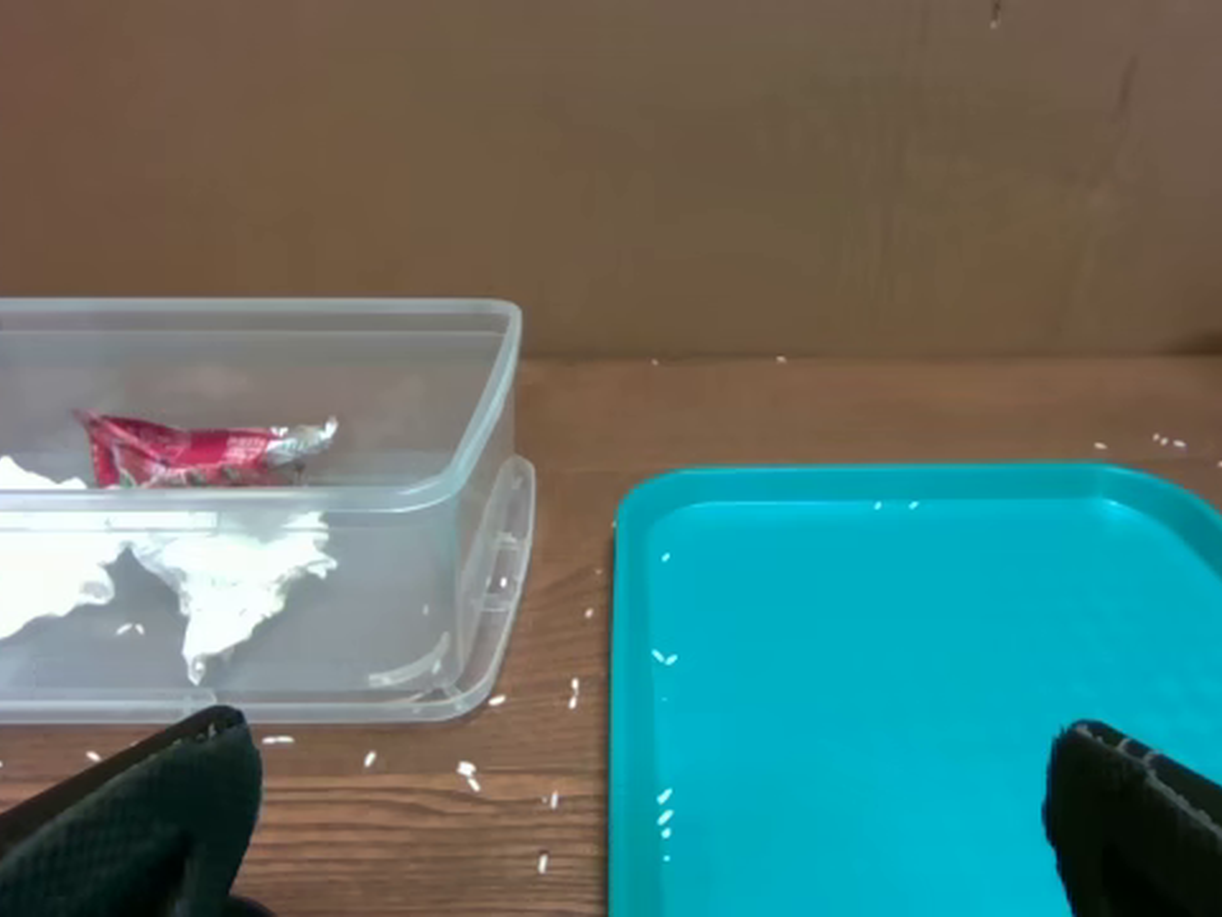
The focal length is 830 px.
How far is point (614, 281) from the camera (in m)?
0.592
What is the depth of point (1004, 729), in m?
0.312
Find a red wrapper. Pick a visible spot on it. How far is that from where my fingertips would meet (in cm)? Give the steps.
Where the fingertips would meet: at (649, 754), depth ≈ 9.5 cm
Red wrapper: at (148, 454), depth ≈ 40.7 cm
Forward = object depth - fingertip depth = 40.7 - 9.5 = 31.2 cm
Right of the fingertips ≈ -25.1 cm
Down from the fingertips ≈ -3.7 cm
Total distance = √(forward² + right² + down²) = √(31.2² + (-25.1)² + (-3.7)²) = 40.2 cm
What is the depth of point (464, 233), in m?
0.570
